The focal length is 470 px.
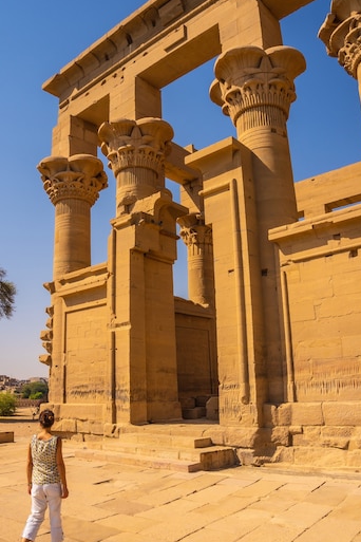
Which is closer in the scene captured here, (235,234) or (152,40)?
(235,234)

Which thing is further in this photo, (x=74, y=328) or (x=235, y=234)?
(x=74, y=328)

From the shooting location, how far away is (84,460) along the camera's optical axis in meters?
8.22

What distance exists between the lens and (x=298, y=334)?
8162 millimetres

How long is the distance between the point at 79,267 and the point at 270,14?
8206 millimetres

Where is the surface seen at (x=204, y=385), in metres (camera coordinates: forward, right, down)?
(13.41, 0.68, 3.28)

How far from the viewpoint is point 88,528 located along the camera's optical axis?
422 centimetres

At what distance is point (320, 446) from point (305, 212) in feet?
31.8

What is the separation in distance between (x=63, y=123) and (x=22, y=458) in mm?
10965

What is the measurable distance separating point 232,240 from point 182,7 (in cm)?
781

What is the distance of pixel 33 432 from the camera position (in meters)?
17.1

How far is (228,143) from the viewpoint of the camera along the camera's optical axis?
29.8ft

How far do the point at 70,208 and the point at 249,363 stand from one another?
811cm

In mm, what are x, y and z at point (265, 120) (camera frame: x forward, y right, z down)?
(9607, 1702, -3002)

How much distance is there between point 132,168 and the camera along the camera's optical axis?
1221 centimetres

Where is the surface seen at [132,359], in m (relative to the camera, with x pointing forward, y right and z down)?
(10.28, -1.06, 1.96)

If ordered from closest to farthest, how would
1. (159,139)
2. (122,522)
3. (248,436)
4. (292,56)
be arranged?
(122,522) → (248,436) → (292,56) → (159,139)

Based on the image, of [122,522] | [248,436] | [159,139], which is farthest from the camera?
[159,139]

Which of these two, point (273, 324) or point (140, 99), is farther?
point (140, 99)

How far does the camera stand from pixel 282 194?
9.22m

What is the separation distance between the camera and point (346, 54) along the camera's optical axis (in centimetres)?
913

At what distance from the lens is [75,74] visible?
1597 centimetres

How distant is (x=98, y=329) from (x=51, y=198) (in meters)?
4.93
